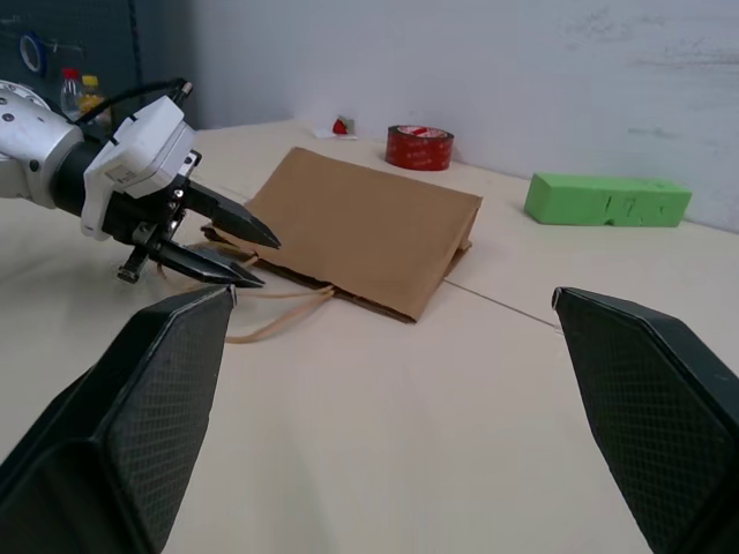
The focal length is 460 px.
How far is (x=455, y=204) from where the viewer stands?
41.1 centimetres

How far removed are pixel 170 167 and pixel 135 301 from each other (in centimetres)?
12.2

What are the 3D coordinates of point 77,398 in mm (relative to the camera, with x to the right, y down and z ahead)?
(-37, 16, 59)

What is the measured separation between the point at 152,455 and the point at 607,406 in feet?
0.245

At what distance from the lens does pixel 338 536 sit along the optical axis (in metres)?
0.187

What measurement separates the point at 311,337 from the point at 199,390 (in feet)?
0.762

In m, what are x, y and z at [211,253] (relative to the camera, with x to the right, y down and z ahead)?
(-0.101, -0.014, 0.308)

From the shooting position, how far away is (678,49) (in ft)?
1.983

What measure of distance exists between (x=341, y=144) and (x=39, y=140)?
2.077 feet

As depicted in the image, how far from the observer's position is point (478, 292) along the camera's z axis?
1.280 ft

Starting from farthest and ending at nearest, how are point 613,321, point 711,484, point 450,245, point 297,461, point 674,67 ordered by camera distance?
point 674,67, point 450,245, point 297,461, point 613,321, point 711,484

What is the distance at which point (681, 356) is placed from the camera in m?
0.065

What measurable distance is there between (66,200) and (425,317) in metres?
0.250

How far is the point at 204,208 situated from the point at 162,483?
0.276 m

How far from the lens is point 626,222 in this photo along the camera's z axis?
57.9cm

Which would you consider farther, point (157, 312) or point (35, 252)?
point (35, 252)

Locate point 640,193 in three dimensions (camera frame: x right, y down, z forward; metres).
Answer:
(0.347, -0.100, 0.567)

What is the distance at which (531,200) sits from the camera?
1.885 feet

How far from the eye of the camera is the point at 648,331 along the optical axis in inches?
2.77

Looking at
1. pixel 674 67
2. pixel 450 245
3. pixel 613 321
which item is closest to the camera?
pixel 613 321

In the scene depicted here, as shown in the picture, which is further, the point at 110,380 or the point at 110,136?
the point at 110,136

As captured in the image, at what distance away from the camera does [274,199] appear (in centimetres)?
43.8

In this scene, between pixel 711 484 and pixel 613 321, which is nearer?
pixel 711 484
